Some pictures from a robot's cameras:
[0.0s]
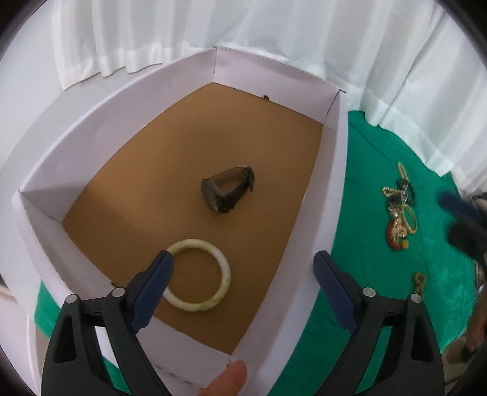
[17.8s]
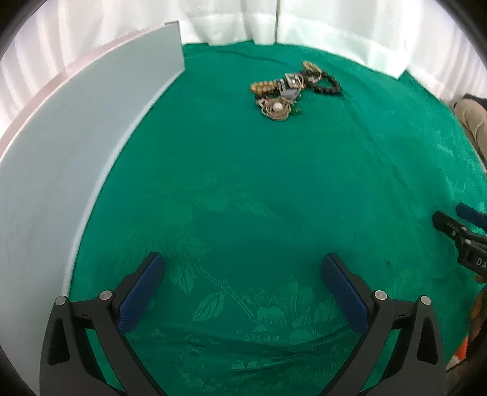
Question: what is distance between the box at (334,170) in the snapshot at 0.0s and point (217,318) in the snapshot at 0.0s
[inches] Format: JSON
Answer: {"answer_in": 7.2}

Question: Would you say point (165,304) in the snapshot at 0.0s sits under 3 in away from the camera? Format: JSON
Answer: {"answer": false}

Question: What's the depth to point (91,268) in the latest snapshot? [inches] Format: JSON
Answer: {"answer_in": 4.1}

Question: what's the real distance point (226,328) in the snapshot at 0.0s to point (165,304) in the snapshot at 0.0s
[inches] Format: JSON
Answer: {"answer_in": 2.6}

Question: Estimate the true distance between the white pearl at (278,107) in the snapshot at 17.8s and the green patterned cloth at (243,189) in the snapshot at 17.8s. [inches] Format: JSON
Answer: {"answer_in": 4.3}

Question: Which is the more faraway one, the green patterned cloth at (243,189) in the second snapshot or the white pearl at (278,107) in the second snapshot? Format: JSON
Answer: {"answer": "white pearl"}

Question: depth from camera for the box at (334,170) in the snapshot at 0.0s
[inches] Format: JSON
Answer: {"answer_in": 6.2}

